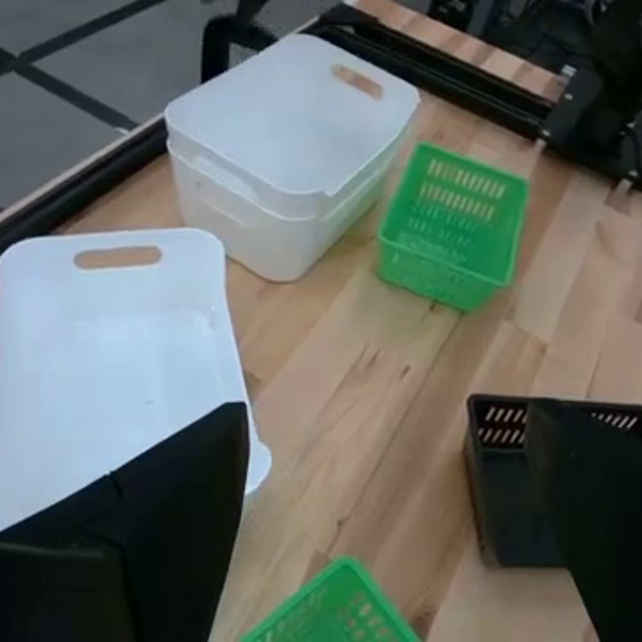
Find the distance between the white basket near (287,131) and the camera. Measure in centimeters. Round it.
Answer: 44cm
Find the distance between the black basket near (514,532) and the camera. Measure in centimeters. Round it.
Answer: 40cm
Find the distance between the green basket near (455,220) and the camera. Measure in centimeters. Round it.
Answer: 58cm
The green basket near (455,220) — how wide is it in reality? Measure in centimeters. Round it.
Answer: 12cm
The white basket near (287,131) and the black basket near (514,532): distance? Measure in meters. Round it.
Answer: 0.33m
